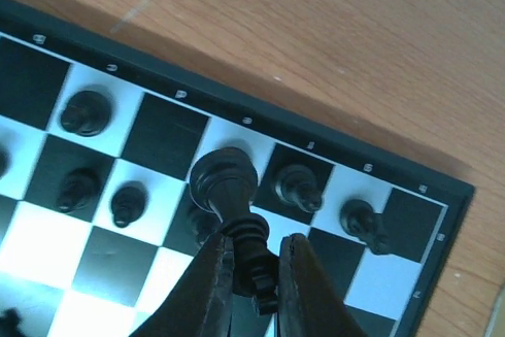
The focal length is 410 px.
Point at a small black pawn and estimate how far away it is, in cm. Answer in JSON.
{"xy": [127, 204], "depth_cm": 17.3}
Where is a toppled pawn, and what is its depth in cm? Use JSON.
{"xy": [297, 187], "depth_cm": 17.8}
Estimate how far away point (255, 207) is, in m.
0.187
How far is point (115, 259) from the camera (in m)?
0.179
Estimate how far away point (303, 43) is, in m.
0.202
